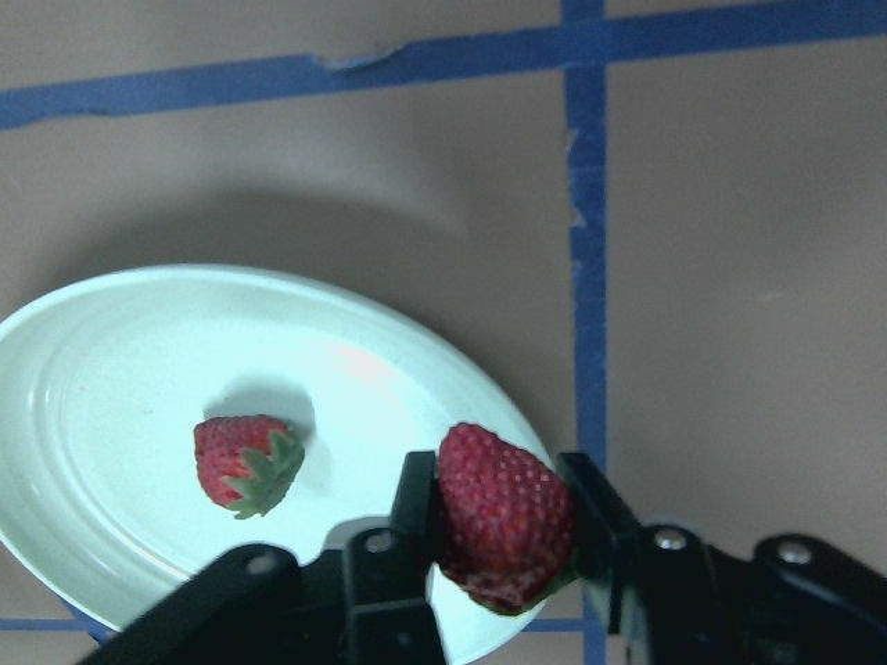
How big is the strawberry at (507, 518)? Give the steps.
Physical size ≈ 3.4 cm
Endpoints: (505, 441), (511, 615)
Size in pixels = √((511 − 505)² + (615 − 441)²) = 174 px
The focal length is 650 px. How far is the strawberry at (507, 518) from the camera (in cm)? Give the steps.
Distance from the camera = focal length × physical size ÷ size in pixels = 650 × 3.4 ÷ 174 = 12.7 cm
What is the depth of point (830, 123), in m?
0.153
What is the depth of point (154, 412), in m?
0.212
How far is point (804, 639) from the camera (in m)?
0.094
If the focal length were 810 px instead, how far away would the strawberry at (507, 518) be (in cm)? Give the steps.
Distance from the camera = focal length × physical size ÷ size in pixels = 810 × 3.4 ÷ 174 = 15.8 cm
